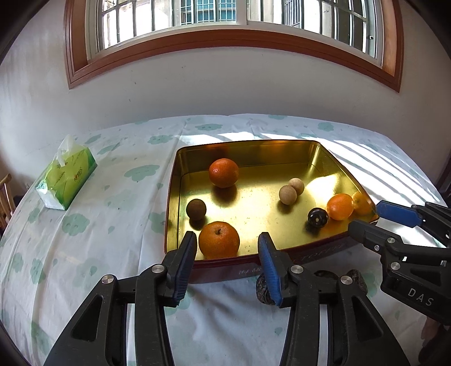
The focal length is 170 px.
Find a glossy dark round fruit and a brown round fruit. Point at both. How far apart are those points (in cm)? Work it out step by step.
Glossy dark round fruit: at (318, 217), depth ≈ 18.4 cm
Brown round fruit: at (196, 209), depth ≈ 19.6 cm
Gap across the image ≈ 14.4 cm
Depth gap = 19.6 - 18.4 = 1.2 cm
Distance = √(gap across the image² + depth gap²) = √(14.4² + 1.2²) = 14.4 cm
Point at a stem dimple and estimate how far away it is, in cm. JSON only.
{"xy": [218, 231], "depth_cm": 15.8}
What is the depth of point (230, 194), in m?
0.240
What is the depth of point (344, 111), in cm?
54.2
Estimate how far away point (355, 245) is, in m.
0.169
